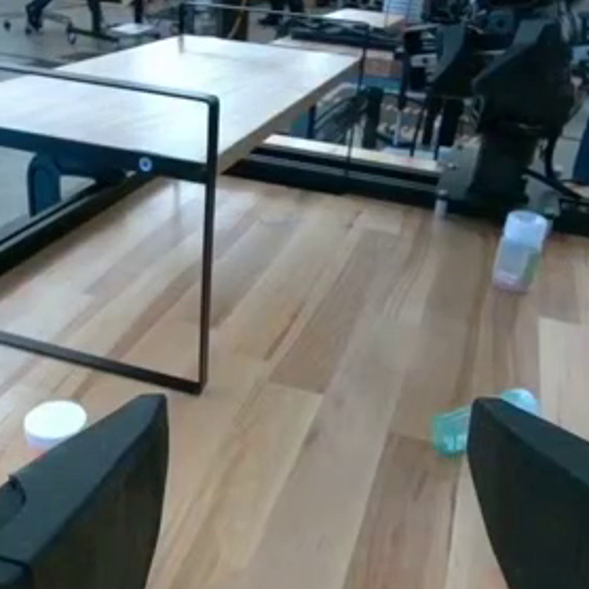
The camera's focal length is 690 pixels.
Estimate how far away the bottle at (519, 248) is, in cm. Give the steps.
True span: about 6.7 cm
Edge pixels: (507, 290), (531, 211)
Span in the image = sqrt((531 - 507)^2 + (290 - 211)^2) = 83 px
Distance from the camera = focal length * true span / span in the image = 690 * 6.7 / 83 = 55.7 cm
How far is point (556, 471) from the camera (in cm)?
8.1
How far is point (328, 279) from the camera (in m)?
0.567
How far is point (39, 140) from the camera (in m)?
0.372
